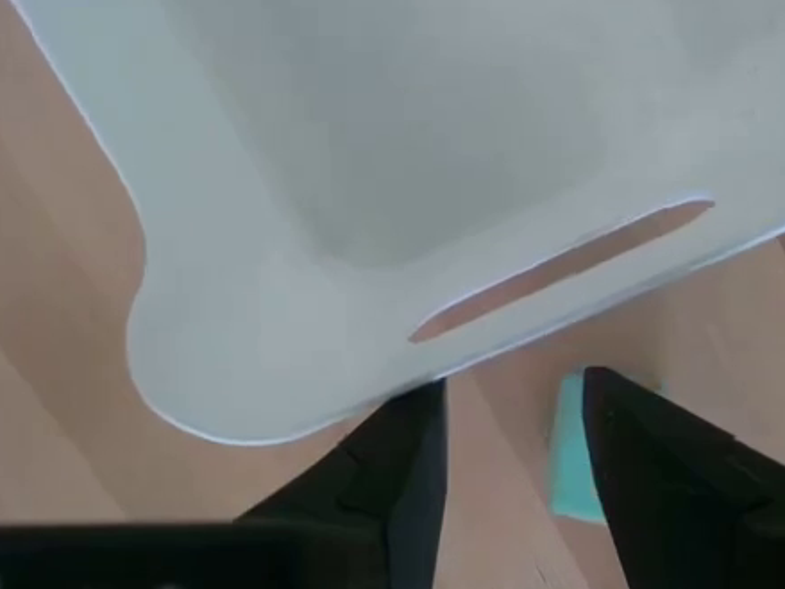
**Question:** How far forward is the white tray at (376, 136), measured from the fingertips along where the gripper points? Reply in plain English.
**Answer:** 6.2 centimeters in the pointing direction.

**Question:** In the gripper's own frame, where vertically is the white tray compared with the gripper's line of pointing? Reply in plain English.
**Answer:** 4.3 centimeters up relative to the gripper axis.

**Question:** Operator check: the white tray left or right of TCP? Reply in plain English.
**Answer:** That's left.

